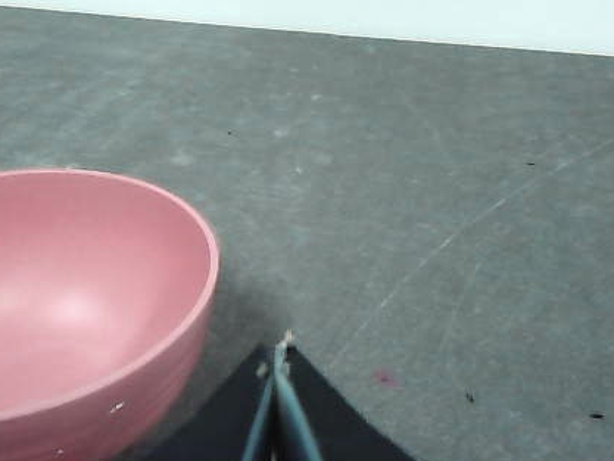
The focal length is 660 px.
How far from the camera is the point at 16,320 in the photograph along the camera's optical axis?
29.6cm

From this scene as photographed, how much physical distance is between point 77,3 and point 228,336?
1.988ft

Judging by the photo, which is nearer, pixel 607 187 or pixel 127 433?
pixel 127 433

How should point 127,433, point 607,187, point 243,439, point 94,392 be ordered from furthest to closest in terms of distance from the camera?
1. point 607,187
2. point 127,433
3. point 94,392
4. point 243,439

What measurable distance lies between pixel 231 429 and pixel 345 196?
1.160 feet

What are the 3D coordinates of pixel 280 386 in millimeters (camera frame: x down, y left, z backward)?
(26, 4, -111)

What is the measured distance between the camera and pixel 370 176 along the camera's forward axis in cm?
46.8

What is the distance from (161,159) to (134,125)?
0.062 metres

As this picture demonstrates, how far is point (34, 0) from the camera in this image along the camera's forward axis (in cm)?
78.3

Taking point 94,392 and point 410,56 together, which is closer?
point 94,392

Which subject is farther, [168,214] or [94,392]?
[168,214]

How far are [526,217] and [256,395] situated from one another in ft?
1.178

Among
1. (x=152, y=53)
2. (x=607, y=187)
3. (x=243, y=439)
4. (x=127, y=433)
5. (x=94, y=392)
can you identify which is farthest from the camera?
(x=152, y=53)

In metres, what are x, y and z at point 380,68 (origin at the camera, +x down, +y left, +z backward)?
(-0.161, -0.073, -0.665)

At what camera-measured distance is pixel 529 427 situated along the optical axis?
0.935 ft

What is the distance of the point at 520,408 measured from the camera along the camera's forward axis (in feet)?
0.963

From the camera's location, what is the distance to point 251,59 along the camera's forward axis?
0.667m

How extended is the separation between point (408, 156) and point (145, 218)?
0.838ft

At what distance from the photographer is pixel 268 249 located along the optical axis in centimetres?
38.4

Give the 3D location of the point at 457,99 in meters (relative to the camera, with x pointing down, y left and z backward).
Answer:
(-0.118, -0.134, -0.603)

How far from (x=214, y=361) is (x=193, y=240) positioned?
6.6cm

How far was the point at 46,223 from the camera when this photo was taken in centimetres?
30.1

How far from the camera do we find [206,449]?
0.087 m
